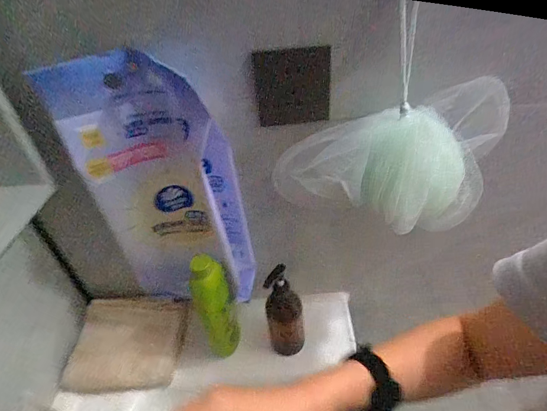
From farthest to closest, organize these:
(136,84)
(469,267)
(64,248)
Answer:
(469,267) > (64,248) > (136,84)

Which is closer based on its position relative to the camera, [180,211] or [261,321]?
[180,211]

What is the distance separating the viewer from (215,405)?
0.832 feet

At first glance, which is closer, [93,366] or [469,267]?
[93,366]

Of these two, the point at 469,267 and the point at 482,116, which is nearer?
the point at 482,116

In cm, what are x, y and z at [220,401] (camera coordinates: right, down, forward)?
(-4.1, 14.9, 25.6)

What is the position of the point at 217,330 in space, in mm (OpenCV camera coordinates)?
(-95, 211, 567)

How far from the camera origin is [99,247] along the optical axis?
20.27 inches

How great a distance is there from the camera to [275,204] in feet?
1.70

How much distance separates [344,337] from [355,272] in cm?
11.6

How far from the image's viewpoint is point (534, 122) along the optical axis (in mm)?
447

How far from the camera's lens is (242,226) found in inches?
20.48

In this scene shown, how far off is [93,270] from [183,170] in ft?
0.86

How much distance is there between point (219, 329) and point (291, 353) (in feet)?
0.41

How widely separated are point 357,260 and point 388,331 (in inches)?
7.37

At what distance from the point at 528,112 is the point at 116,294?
691mm

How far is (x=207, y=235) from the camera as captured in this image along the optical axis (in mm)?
528

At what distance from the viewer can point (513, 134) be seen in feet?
1.51

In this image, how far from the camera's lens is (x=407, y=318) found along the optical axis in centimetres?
66.8

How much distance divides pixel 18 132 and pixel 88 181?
0.283 feet

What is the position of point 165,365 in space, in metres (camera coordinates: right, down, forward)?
(-0.172, 0.256, 0.538)

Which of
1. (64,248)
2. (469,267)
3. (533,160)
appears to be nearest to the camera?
(533,160)

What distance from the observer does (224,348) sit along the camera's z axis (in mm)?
568
